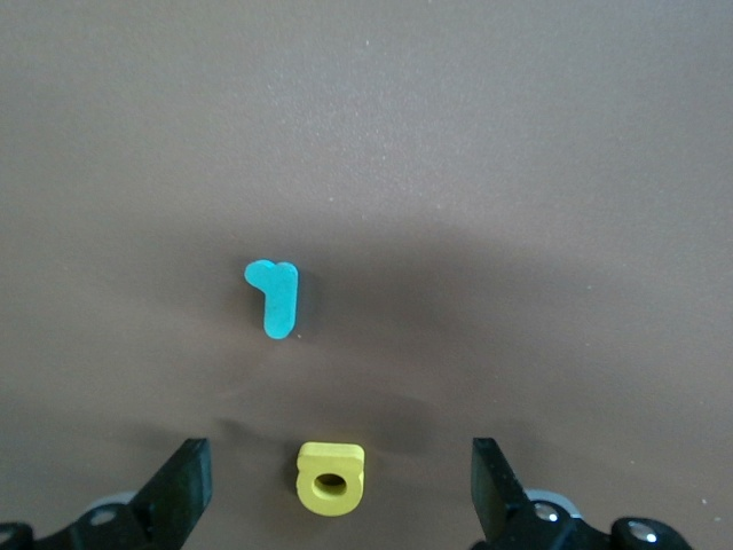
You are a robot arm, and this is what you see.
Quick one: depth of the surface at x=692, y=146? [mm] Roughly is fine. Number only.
143
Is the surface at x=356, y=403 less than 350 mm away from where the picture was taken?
yes
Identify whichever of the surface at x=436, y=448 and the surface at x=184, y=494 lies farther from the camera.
surface at x=436, y=448
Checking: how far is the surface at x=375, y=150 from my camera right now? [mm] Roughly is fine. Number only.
146
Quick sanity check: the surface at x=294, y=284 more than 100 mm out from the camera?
yes
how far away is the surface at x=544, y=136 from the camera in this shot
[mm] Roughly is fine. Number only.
144
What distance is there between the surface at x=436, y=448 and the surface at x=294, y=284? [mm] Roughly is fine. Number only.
80
